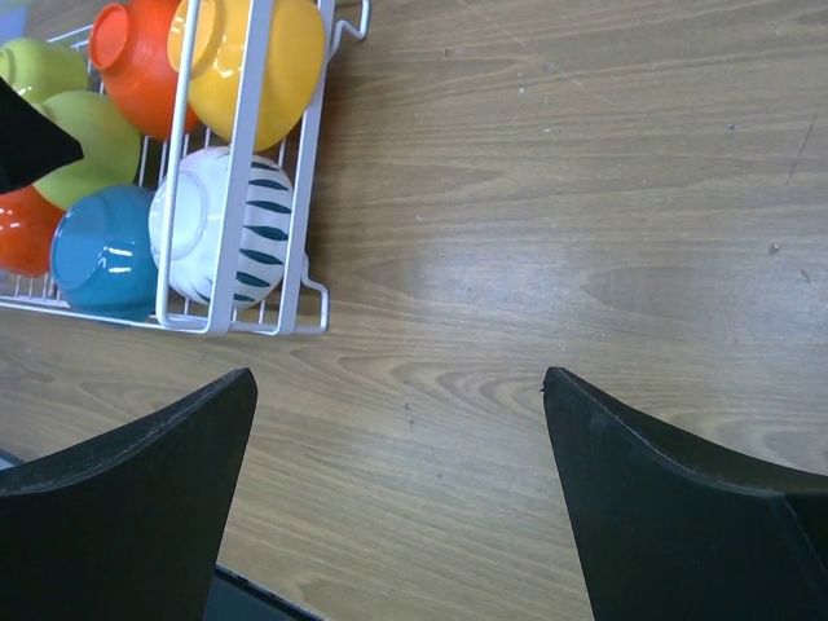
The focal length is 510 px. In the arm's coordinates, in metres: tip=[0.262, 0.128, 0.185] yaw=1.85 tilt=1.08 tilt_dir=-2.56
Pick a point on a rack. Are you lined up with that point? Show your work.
Rack: pixel (286, 320)
Where the gripper would land if lowered straight down: (549, 377)
Gap right in the picture ≈ -0.155 m
Gap up in the picture ≈ 0.038 m
Picture right, in the arm's axes = (cos(yaw), sin(yaw)) = (cos(1.85), sin(1.85)) = (-0.276, 0.961)
Picture up, in the arm's axes = (-sin(yaw), cos(yaw)) = (-0.961, -0.276)
Move = gap right * picture right + gap up * picture up = -0.155 * (-0.276, 0.961) + 0.038 * (-0.961, -0.276) = (0.006, -0.159) m
New position = tip + move = (0.262, 0.128) + (0.006, -0.159) = (0.268, -0.031) m
Distance to move = sqrt(0.006^2 + (-0.159)^2) = 0.159 m
Lined up (within 0.02 m)? 0.159 >= 0.02, so no
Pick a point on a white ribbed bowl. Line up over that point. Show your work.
White ribbed bowl: pixel (202, 177)
Where the gripper would land if lowered straight down: (549, 377)
Gap right in the picture ≈ -0.181 m
Gap up in the picture ≈ 0.124 m
Picture right, in the arm's axes = (cos(yaw), sin(yaw)) = (cos(1.85), sin(1.85)) = (-0.276, 0.961)
Picture up, in the arm's axes = (-sin(yaw), cos(yaw)) = (-0.961, -0.276)
Move = gap right * picture right + gap up * picture up = -0.181 * (-0.276, 0.961) + 0.124 * (-0.961, -0.276) = (-0.069, -0.208) m
New position = tip + move = (0.262, 0.128) + (-0.069, -0.208) = (0.193, -0.080) m
Distance to move = sqrt((-0.069)^2 + (-0.208)^2) = 0.219 m
Lined up before the move (within 0.02 m)? 0.219 >= 0.02, so no
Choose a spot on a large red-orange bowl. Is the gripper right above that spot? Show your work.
Large red-orange bowl: pixel (127, 39)
Where the gripper would land if lowered straight down: (549, 377)
Gap right in the picture ≈ -0.256 m
Gap up in the picture ≈ 0.237 m
Picture right, in the arm's axes = (cos(yaw), sin(yaw)) = (cos(1.85), sin(1.85)) = (-0.276, 0.961)
Picture up, in the arm's axes = (-sin(yaw), cos(yaw)) = (-0.961, -0.276)
Move = gap right * picture right + gap up * picture up = -0.256 * (-0.276, 0.961) + 0.237 * (-0.961, -0.276) = (-0.157, -0.311) m
New position = tip + move = (0.262, 0.128) + (-0.157, -0.311) = (0.105, -0.183) m
Distance to move = sqrt((-0.157)^2 + (-0.311)^2) = 0.348 m
Lined up (within 0.02 m)? 0.348 >= 0.02, so no
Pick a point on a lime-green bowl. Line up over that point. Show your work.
Lime-green bowl: pixel (87, 115)
Where the gripper would land if lowered straight down: (549, 377)
Gap right in the picture ≈ -0.338 m
Gap up in the picture ≈ 0.211 m
Picture right, in the arm's axes = (cos(yaw), sin(yaw)) = (cos(1.85), sin(1.85)) = (-0.276, 0.961)
Picture up, in the arm's axes = (-sin(yaw), cos(yaw)) = (-0.961, -0.276)
Move = gap right * picture right + gap up * picture up = -0.338 * (-0.276, 0.961) + 0.211 * (-0.961, -0.276) = (-0.109, -0.383) m
New position = tip + move = (0.262, 0.128) + (-0.109, -0.383) = (0.153, -0.255) m
Distance to move = sqrt((-0.109)^2 + (-0.383)^2) = 0.398 m
Lined up before the move (within 0.02 m)? 0.398 >= 0.02, so no
